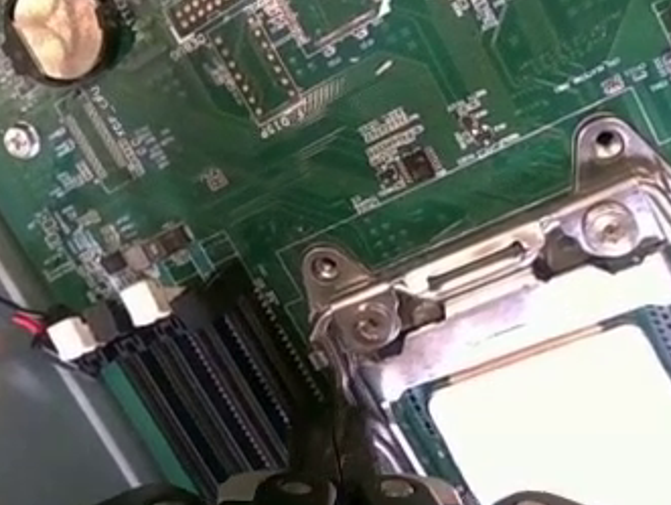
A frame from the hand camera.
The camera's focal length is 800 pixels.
Ranking the surface at (157,475) and the surface at (657,226) by depth, the farther comes out as the surface at (157,475).
The distance between the lens and the surface at (469,457) is 158 mm.
Checking the surface at (345,23) against the surface at (39,264), the farther from the camera turns out to be the surface at (39,264).
The surface at (469,457) and the surface at (39,264) are 102 mm apart.
The distance separating the surface at (657,226) and the surface at (157,475) is roughly 123 mm.
The distance of the surface at (491,481) from the surface at (104,232) is about 94 mm.
The camera sees the surface at (491,481) at a depth of 159 mm.
